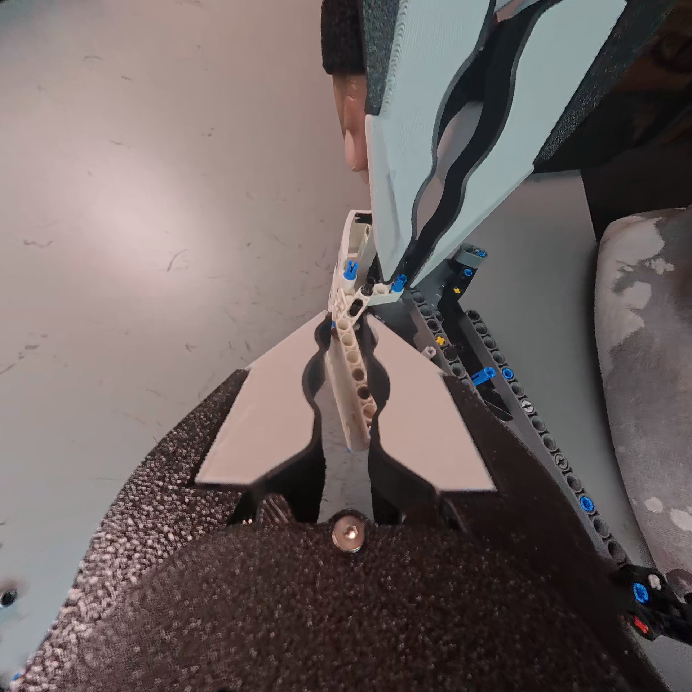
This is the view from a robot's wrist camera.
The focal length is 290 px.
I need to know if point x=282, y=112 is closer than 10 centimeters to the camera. no
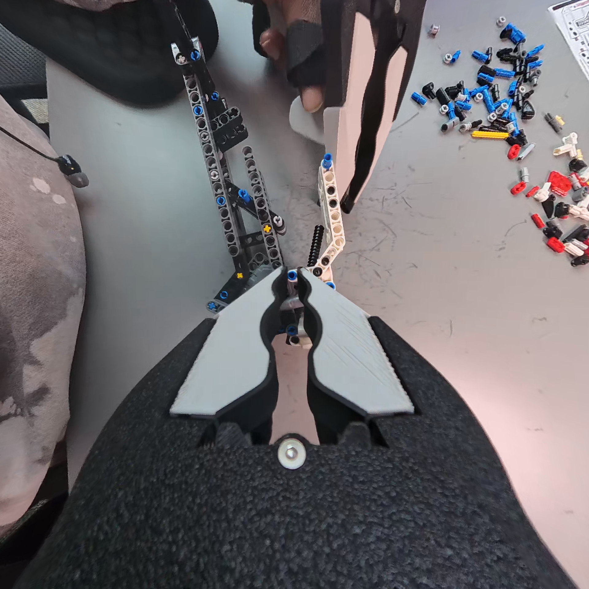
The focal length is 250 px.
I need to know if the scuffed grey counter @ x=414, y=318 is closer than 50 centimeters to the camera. yes
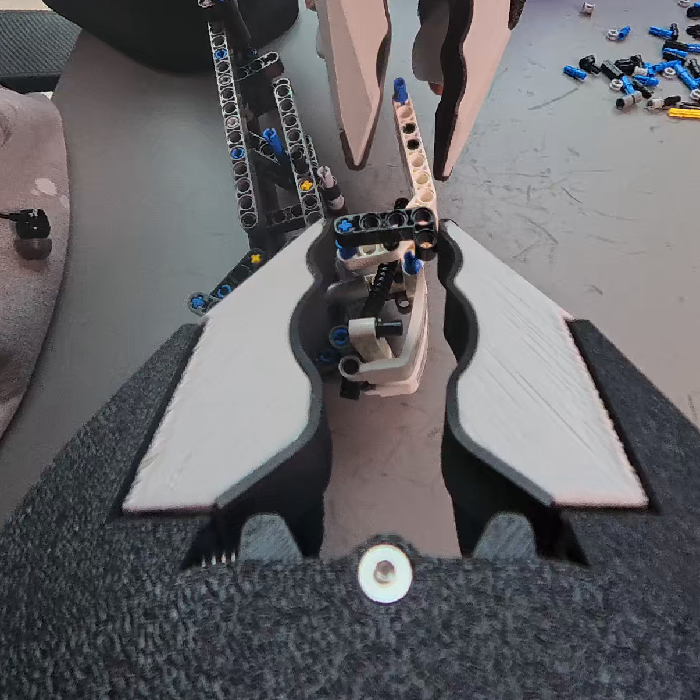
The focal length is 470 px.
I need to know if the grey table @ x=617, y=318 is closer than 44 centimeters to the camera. yes
